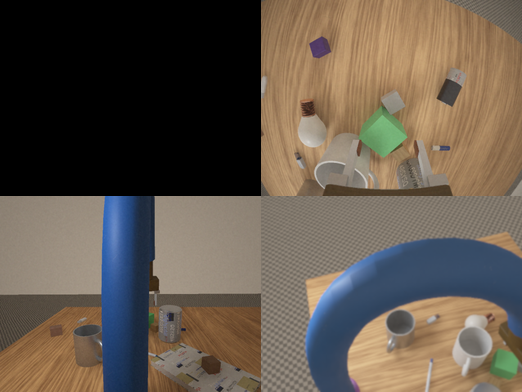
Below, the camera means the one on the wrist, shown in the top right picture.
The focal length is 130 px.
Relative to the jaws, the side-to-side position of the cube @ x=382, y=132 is 8 mm to the left.
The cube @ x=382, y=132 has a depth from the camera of 181 mm.
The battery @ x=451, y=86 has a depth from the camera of 197 mm.
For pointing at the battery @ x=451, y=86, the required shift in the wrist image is up.
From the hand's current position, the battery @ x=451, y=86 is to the right.
